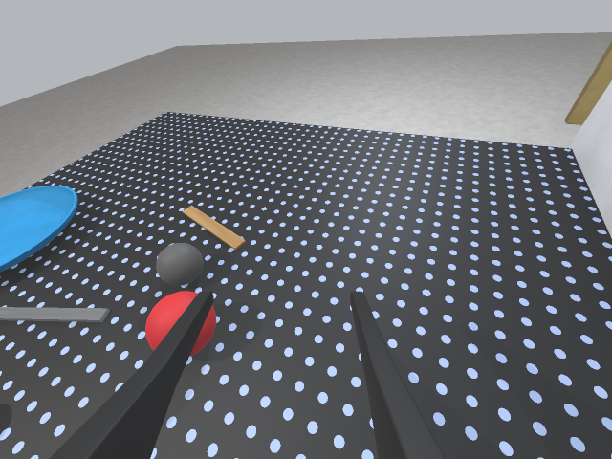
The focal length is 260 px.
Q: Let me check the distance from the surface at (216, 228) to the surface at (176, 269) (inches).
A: 3
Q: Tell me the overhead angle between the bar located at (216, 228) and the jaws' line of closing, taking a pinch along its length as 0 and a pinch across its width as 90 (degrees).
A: 40
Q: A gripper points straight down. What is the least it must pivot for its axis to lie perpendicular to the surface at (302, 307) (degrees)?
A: 0
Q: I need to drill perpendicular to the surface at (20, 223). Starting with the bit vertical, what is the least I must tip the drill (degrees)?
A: 0
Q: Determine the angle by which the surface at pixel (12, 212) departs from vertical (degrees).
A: 66
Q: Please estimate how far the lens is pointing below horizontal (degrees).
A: 45
